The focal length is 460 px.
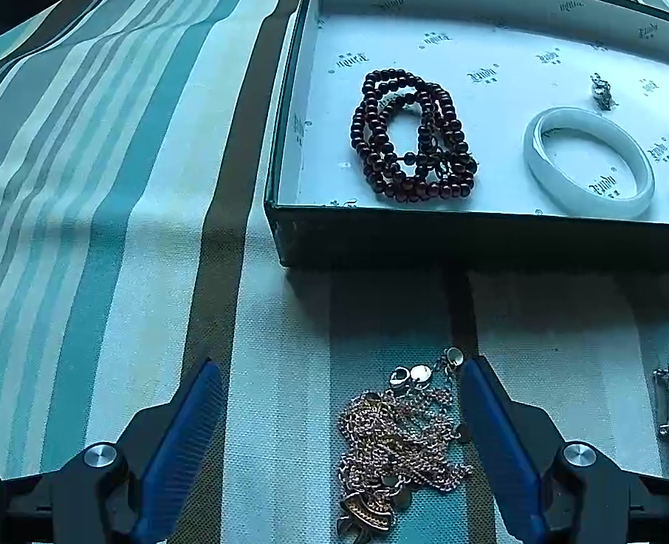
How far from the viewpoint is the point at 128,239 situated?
17.0 centimetres

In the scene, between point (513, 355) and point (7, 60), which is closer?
point (513, 355)

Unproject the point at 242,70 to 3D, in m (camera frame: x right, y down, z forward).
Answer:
(-0.051, -0.110, 0.229)

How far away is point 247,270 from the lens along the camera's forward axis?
163 millimetres

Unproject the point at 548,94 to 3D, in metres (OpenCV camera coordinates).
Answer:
(0.118, -0.097, 0.218)

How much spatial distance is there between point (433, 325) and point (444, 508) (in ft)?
0.20

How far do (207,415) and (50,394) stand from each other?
0.260ft

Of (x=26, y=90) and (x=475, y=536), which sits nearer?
(x=475, y=536)

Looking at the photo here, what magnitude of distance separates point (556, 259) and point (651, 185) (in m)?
0.08

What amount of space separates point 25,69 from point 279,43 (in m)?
0.19

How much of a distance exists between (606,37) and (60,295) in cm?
37.1

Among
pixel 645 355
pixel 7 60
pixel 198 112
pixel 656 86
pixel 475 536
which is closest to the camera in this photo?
pixel 475 536

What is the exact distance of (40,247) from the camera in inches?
6.63

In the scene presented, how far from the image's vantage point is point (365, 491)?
12.1 cm

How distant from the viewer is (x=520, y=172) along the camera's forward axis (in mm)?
186

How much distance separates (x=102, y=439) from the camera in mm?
130

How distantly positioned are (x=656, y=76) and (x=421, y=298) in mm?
256

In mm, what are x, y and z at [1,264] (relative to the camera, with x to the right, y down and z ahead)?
(-150, -2, 165)

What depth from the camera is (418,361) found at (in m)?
0.14

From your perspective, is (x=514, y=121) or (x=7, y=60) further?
(x=7, y=60)

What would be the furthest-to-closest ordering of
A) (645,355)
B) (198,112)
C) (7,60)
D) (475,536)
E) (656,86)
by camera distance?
1. (7,60)
2. (656,86)
3. (198,112)
4. (645,355)
5. (475,536)

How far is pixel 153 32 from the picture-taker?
0.26 meters

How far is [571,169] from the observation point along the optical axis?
18.8cm
